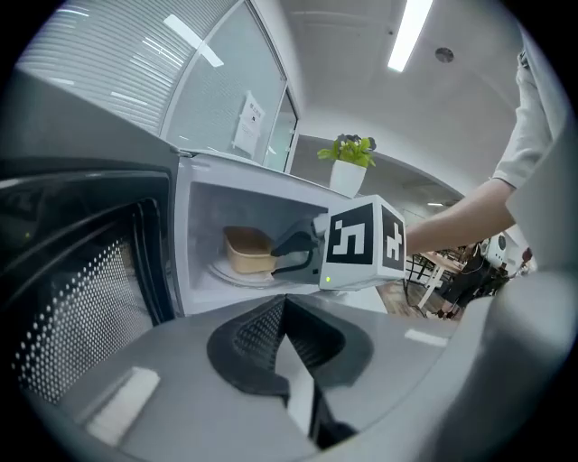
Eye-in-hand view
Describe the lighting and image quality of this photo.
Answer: The scene is brightly lit by overhead lights, with strong fisheye distortion, dark corners and some softness.
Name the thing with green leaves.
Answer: a potted plant
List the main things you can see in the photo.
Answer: An open microwave with a tan container inside, a potted plant, black gripper fingers, a cube with black and white markers, a person's arm, and glass panels are in view.
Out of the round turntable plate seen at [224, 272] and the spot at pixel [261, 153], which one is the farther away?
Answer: The spot at pixel [261, 153]
